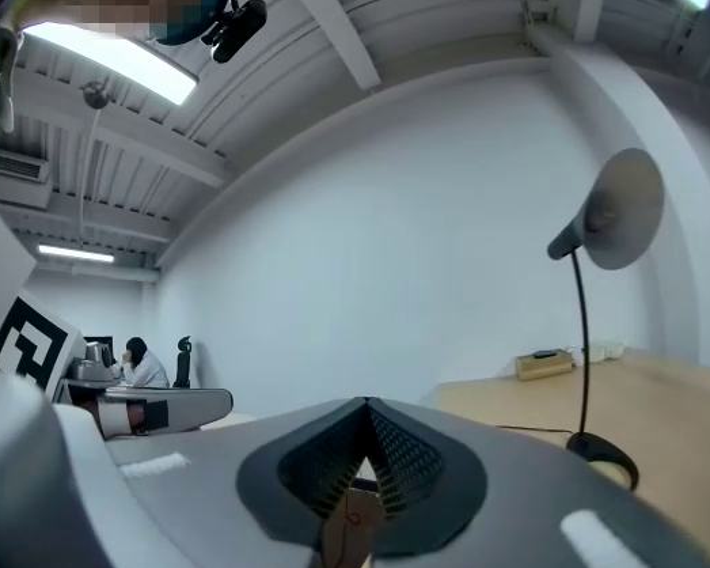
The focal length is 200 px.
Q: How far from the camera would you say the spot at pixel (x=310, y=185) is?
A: Approximately 1.42 m
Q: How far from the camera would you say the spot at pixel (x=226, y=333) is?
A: Approximately 1.71 m
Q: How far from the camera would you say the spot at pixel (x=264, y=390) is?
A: Approximately 1.43 m
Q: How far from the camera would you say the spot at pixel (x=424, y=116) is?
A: Approximately 1.08 m
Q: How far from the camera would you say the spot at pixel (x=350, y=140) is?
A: Approximately 1.31 m
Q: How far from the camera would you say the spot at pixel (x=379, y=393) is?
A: Approximately 1.03 m
